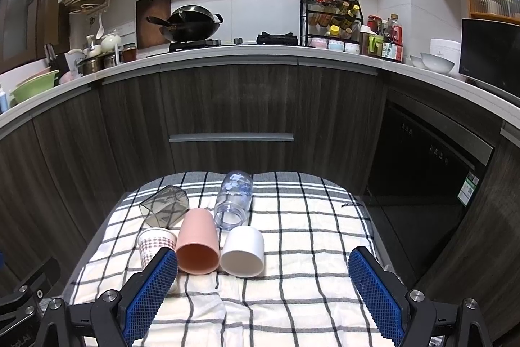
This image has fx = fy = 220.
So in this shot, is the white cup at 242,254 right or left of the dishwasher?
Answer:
left
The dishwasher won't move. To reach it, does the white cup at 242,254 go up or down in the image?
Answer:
up
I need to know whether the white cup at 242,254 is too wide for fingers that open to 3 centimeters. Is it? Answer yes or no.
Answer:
yes
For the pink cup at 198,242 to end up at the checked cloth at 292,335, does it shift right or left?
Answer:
right
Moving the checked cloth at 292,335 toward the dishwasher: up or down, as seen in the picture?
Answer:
up
